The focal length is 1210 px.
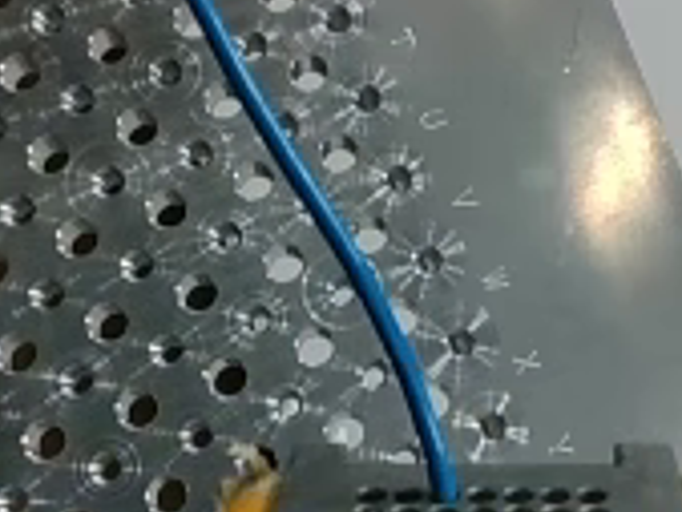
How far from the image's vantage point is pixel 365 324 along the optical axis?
0.876 ft

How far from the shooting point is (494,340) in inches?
10.45

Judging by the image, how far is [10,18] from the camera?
0.938 feet

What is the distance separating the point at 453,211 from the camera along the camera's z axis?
273 millimetres

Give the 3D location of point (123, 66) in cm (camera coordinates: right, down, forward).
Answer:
(-4.8, -4.2, 28.3)

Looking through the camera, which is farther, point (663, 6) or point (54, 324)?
point (663, 6)

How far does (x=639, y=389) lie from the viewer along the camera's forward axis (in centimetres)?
26.2

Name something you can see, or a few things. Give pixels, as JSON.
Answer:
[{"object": "blue cable", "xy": [304, 167]}]

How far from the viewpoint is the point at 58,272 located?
0.271 metres

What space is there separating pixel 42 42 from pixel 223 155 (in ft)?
0.156

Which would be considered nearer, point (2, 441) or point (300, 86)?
point (2, 441)

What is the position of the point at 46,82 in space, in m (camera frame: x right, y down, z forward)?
(-0.065, -0.038, 0.282)

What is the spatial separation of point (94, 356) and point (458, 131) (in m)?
0.094

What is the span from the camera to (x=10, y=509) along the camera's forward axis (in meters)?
0.259

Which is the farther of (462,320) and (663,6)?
(663,6)

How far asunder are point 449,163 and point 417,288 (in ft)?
0.098

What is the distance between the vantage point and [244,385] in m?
0.268
